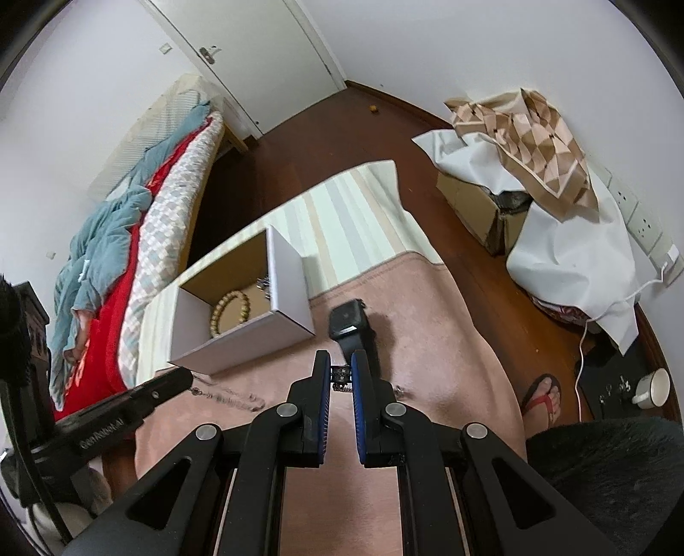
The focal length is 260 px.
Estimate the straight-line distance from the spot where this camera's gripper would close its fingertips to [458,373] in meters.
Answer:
0.123

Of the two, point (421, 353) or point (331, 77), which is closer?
point (421, 353)

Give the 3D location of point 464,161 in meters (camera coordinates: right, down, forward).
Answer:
(0.317, -0.331, 0.560)

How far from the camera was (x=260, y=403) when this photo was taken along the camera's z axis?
0.261 meters

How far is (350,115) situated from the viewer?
1.427 meters

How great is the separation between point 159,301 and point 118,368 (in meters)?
0.179

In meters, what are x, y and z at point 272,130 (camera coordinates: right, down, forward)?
(-0.570, -1.363, 1.888)

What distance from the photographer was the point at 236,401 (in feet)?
0.906

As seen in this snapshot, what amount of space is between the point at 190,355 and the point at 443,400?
0.258m

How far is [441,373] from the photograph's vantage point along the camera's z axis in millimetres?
203

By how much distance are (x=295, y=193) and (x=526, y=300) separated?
1.075 meters

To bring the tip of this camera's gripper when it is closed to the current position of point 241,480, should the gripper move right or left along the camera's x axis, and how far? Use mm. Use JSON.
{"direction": "left", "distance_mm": 23}

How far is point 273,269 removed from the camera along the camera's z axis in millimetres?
244

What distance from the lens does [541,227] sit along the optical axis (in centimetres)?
44.8

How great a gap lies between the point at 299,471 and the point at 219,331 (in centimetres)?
21.6

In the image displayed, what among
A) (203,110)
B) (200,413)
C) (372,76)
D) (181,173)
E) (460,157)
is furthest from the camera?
(203,110)

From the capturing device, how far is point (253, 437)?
6.1 cm

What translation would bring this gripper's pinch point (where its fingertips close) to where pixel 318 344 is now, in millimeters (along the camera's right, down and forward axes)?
(-23, 18, 138)

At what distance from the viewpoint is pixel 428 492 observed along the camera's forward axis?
4.2 cm

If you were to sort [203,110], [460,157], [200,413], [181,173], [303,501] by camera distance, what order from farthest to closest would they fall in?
[203,110], [181,173], [460,157], [200,413], [303,501]

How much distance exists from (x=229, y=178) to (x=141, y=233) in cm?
122.8

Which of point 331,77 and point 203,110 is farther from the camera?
point 331,77

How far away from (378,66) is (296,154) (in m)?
0.733

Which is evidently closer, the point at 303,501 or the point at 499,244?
the point at 303,501

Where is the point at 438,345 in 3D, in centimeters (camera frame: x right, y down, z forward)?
(8.6, 4.8, 21.5)

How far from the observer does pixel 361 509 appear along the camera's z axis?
170 millimetres

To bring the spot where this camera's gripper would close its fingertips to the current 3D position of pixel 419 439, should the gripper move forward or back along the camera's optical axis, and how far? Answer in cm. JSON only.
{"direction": "back", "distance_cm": 6.9}
